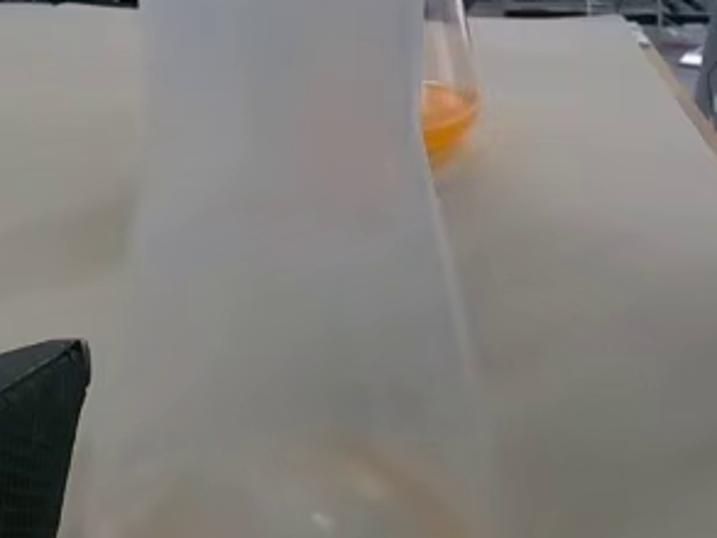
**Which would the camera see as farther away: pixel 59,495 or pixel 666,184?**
pixel 666,184

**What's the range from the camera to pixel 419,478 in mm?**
around 230 mm

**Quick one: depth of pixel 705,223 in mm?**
around 382 mm

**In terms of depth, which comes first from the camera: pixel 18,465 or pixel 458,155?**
pixel 18,465

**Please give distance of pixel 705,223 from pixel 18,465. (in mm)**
around 348 mm

